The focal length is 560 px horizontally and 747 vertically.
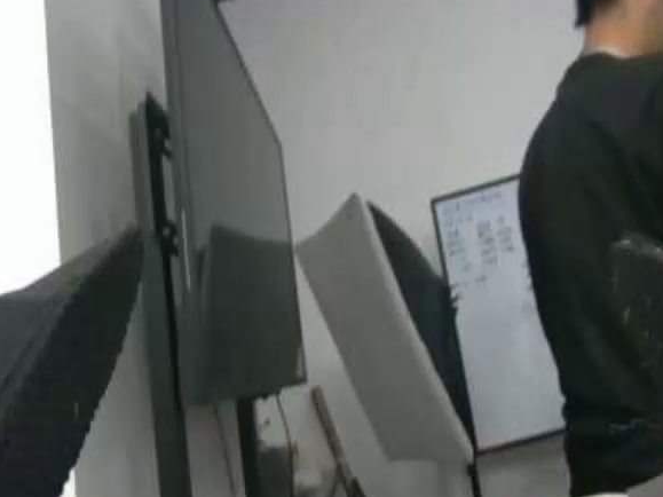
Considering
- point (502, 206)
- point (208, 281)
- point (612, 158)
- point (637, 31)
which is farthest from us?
point (502, 206)

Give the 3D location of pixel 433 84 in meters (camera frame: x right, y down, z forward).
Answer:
(0.532, -0.655, 2.949)

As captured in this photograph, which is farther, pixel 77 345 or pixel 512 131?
pixel 512 131

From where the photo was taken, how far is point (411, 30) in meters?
2.97

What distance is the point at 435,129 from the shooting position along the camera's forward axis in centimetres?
296.1

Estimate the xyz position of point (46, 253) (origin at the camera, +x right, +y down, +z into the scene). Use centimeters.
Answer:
(-42.1, 0.5, 81.1)

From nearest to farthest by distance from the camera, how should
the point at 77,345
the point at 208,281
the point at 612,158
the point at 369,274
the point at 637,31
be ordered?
the point at 77,345, the point at 208,281, the point at 612,158, the point at 637,31, the point at 369,274

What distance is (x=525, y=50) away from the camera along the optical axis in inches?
117.26

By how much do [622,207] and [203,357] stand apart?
69.1 centimetres

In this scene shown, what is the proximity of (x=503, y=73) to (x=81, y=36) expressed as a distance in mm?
2461

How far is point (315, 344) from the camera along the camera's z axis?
113.05 inches

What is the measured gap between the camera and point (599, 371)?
92.9cm

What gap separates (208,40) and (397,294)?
0.91 m

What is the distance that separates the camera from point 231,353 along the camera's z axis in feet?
2.90

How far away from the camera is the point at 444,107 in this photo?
2.96 metres

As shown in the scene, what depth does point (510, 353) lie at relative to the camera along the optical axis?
8.617 feet

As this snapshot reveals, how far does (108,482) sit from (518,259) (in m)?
2.19

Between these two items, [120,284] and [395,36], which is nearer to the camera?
[120,284]

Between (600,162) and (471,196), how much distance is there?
72.05 inches

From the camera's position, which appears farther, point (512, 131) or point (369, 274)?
point (512, 131)

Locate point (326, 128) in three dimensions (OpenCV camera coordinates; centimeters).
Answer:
(-3.2, -48.2, 297.6)

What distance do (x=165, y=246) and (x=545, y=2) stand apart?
103.96 inches

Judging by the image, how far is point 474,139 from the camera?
2.97 metres
